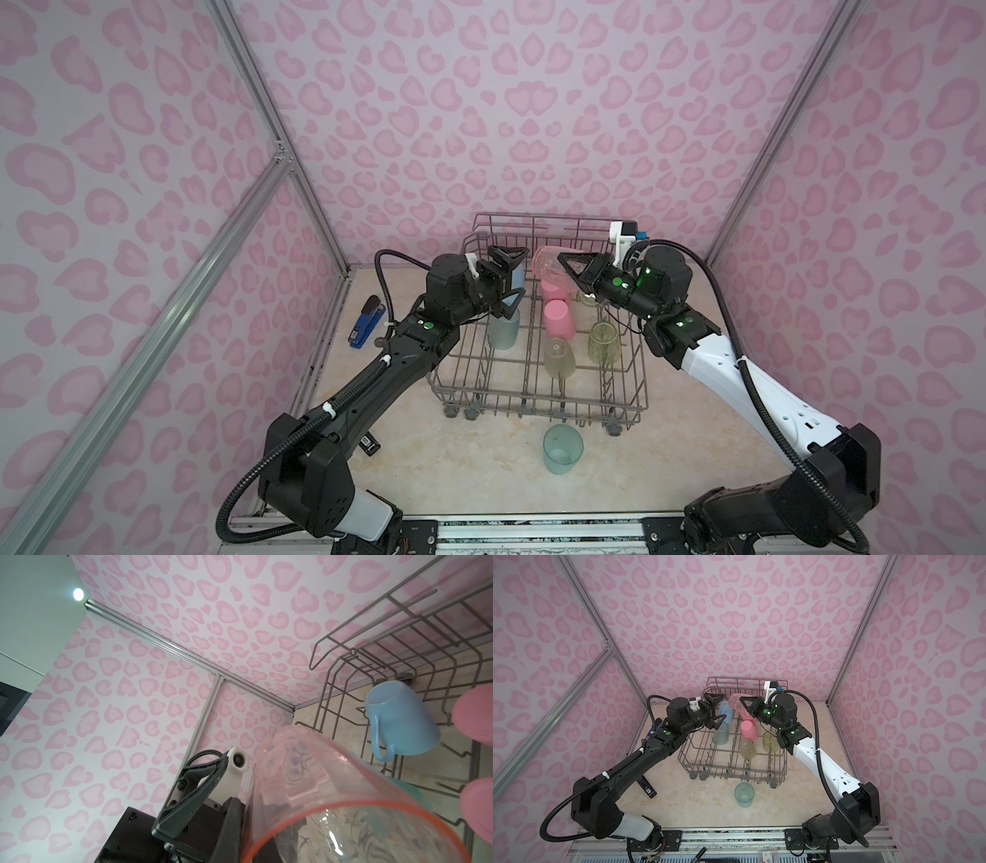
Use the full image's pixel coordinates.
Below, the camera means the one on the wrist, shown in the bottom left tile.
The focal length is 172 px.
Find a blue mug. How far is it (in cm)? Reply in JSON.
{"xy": [402, 720], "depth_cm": 27.2}
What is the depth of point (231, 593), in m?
0.456
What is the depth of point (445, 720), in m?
0.317
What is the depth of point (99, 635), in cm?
66.9
